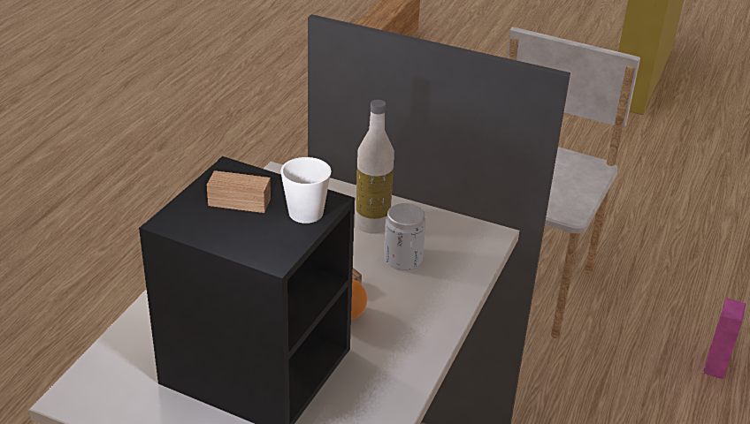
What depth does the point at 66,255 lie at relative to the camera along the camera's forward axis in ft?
11.740

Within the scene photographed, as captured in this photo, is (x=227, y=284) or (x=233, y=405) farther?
(x=233, y=405)

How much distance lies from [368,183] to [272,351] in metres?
0.592

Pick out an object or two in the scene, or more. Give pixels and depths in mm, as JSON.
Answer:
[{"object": "cup", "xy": [305, 195], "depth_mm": 1584}, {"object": "block", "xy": [239, 192], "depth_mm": 1628}]

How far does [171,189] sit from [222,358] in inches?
92.11

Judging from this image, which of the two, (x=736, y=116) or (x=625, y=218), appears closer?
(x=625, y=218)

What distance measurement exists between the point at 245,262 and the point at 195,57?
11.300 ft

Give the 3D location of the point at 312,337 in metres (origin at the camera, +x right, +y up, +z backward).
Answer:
(-0.116, -0.235, -1.891)

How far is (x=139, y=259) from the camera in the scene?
3578 mm

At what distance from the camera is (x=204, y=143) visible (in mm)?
4209

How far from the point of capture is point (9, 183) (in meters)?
3.924

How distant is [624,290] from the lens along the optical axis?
354.0cm

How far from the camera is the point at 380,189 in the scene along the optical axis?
2.119m

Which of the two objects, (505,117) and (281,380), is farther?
(505,117)

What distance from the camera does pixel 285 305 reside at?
1.551 meters

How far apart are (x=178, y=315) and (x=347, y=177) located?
1.015 meters

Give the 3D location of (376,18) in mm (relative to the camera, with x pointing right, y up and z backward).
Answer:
(6, 915, -4776)

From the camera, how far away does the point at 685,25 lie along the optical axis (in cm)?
532.3
